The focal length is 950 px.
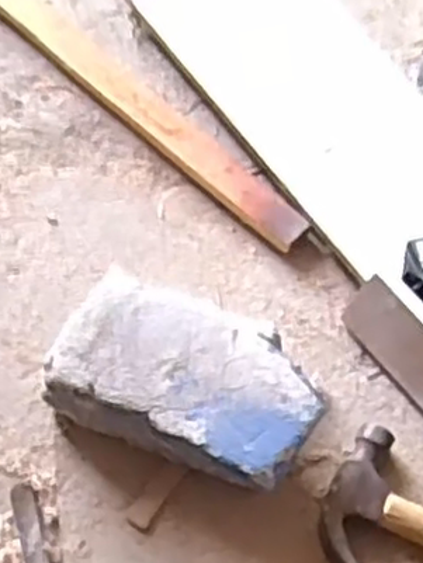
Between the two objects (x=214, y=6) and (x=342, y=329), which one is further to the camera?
(x=214, y=6)

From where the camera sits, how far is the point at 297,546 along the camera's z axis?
744 mm

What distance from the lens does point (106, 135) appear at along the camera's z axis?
3.040 ft

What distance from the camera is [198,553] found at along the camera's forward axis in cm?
74.1

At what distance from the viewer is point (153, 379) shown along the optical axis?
2.369 ft

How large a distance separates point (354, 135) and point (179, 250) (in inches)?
8.10

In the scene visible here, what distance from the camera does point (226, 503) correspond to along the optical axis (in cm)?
76.1

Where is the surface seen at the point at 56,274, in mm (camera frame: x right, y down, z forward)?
(-138, -5, 851)

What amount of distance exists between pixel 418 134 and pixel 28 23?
0.397 metres

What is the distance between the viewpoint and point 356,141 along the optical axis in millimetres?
920

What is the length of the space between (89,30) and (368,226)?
350 millimetres

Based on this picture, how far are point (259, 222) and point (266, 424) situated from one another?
0.218 metres

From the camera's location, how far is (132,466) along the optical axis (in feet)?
2.531

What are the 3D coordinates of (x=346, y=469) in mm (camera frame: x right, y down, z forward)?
(109, 152, 751)

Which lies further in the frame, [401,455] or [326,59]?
[326,59]

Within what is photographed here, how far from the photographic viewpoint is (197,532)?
2.458ft

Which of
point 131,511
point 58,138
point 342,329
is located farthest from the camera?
point 58,138

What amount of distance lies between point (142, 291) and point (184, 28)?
323 mm

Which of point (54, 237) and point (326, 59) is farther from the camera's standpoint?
point (326, 59)

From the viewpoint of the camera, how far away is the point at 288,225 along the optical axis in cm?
86.0

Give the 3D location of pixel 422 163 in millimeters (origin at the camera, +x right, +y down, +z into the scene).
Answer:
(199, -110, 912)

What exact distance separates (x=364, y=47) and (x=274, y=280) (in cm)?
27.5

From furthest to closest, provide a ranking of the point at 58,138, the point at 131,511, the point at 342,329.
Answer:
the point at 58,138 → the point at 342,329 → the point at 131,511
